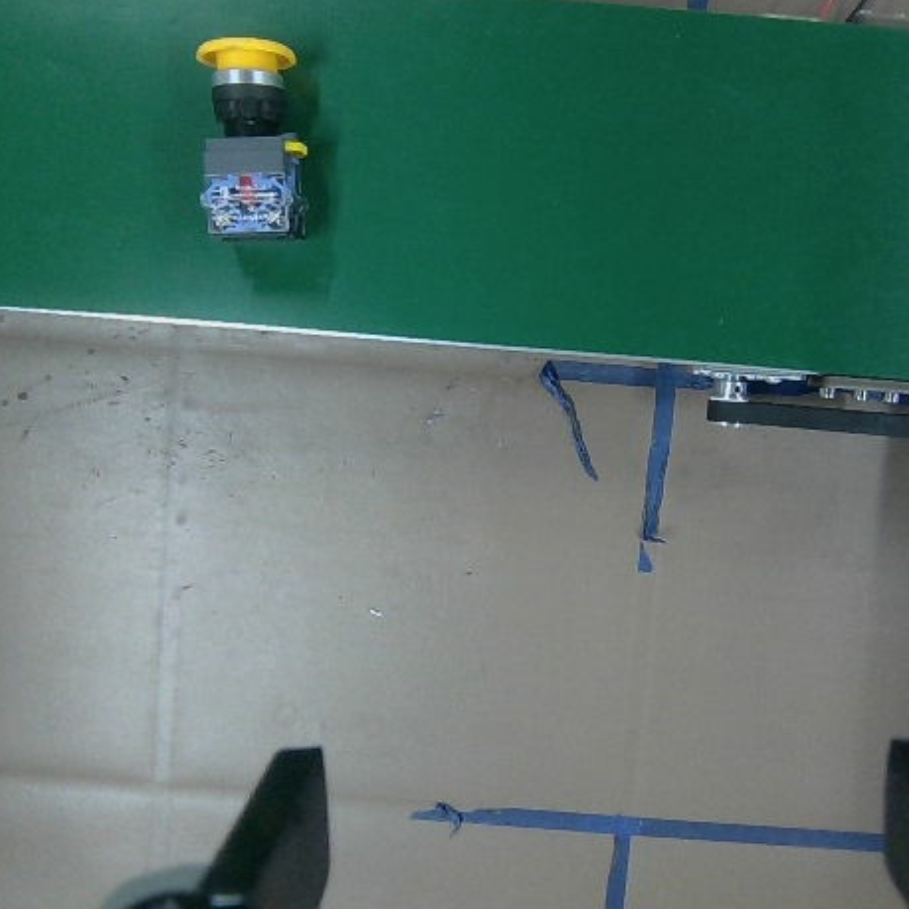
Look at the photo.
Along the gripper's pointing direction, would the yellow cap at pixel (222, 52) lie beyond a 500 mm advance? No
Tell me the sideways offset of the yellow cap at pixel (222, 52) relative to the end effector. I need it in millimeters. 140 mm left
